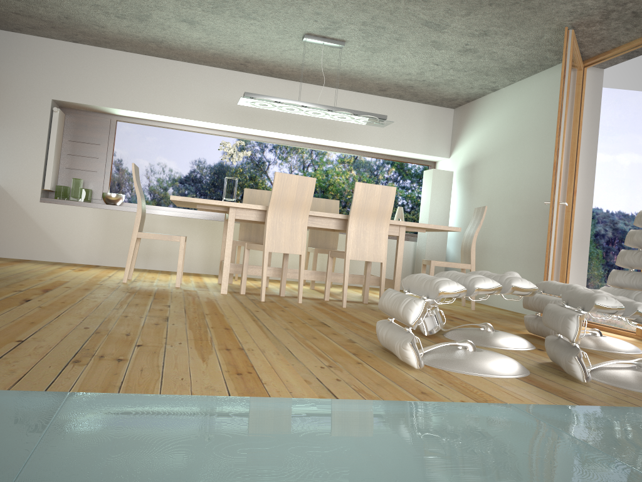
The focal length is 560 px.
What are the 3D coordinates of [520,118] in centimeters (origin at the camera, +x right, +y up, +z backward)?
(212, 113, -592)

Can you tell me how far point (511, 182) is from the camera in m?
5.94

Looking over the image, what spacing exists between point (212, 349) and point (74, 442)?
1128 mm

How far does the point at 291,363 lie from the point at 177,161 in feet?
16.8

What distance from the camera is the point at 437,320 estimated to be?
3.52m

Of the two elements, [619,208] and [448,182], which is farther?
[619,208]

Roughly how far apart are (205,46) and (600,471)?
18.1 ft

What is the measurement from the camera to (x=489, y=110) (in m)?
6.54

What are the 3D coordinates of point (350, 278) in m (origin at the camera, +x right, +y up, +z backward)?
(0.28, -0.52, -5.30)

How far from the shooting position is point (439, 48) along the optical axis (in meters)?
5.29

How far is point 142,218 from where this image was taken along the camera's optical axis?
486cm

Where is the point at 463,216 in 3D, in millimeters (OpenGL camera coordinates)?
(1759, 92, -6855)

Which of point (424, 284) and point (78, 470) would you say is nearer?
point (78, 470)

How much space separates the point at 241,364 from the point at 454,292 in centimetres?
93

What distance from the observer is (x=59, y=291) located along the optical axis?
3.73 metres

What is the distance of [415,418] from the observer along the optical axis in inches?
65.8

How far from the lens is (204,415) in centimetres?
151

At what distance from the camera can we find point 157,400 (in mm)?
1597

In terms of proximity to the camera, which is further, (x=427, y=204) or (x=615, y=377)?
(x=427, y=204)

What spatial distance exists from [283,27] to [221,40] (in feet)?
2.75

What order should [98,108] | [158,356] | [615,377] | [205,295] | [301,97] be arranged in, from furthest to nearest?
[301,97] → [98,108] → [205,295] → [615,377] → [158,356]

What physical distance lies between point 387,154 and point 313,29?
270 cm

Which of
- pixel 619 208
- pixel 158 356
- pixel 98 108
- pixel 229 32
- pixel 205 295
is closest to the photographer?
pixel 158 356
